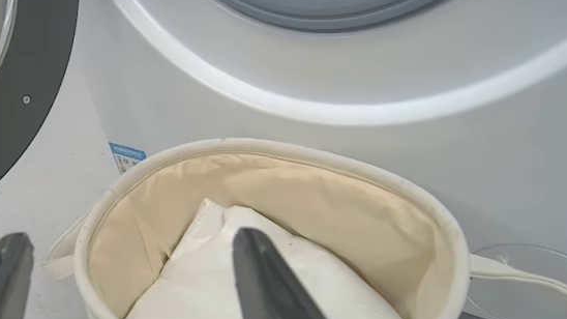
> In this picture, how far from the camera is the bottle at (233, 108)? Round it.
Not in frame.
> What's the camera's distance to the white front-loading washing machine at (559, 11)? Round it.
Around 38 cm.
